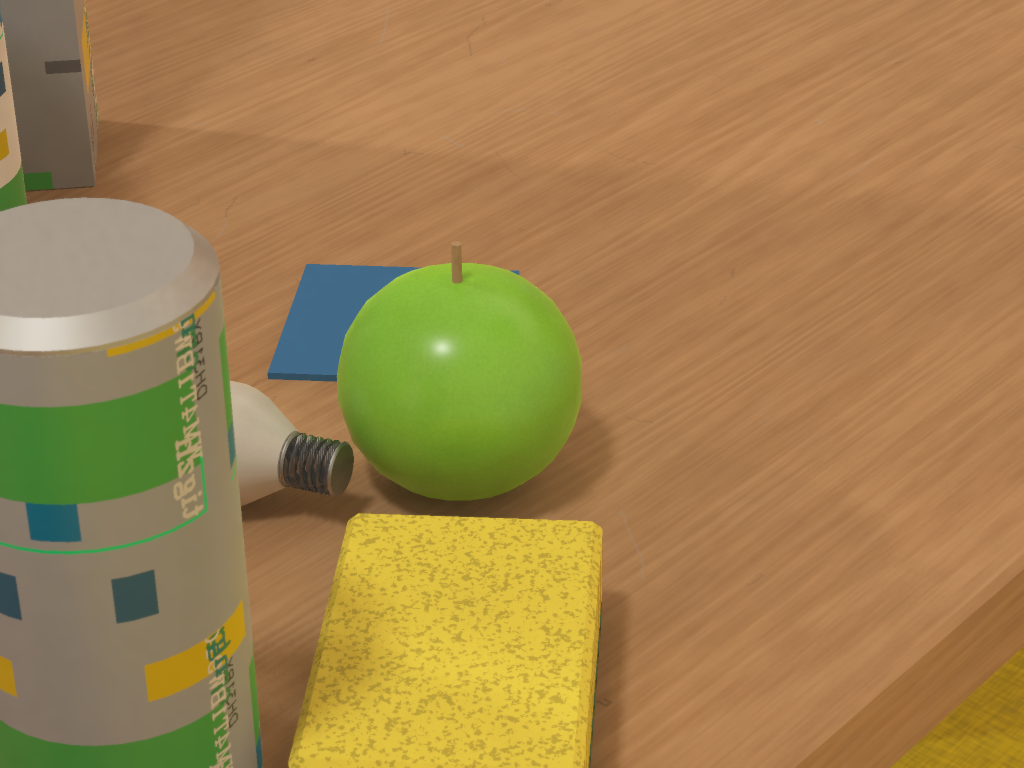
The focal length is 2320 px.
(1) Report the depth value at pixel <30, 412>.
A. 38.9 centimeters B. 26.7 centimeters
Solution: A.
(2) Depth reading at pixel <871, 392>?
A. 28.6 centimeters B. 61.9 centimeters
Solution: B.
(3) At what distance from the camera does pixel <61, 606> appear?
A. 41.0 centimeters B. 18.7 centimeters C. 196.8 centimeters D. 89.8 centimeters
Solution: A.
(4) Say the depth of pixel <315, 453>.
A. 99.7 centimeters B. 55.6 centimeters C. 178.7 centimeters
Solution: B.
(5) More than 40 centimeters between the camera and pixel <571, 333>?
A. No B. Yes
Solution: B.
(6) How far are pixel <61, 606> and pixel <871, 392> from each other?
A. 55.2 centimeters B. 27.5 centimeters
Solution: B.
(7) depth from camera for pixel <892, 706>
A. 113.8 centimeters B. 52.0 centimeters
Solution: B.
